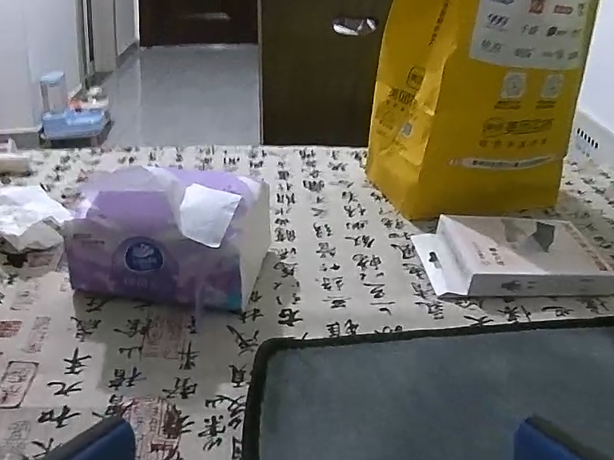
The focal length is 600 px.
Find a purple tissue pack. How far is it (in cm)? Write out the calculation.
Position in the image: (149, 231)
Edges: (162, 302), (172, 168)
Span in pixels = sqrt((172 - 162)**2 + (302 - 168)**2) = 134 px
True span ~ 9.2 cm
Distance from the camera = focal length * true span / span in pixels = 600 * 9.2 / 134 = 41.2 cm
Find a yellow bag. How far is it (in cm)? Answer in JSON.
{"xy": [491, 19], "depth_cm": 43.1}
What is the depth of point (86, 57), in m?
3.233
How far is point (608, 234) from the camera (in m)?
0.549
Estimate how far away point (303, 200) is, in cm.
56.3
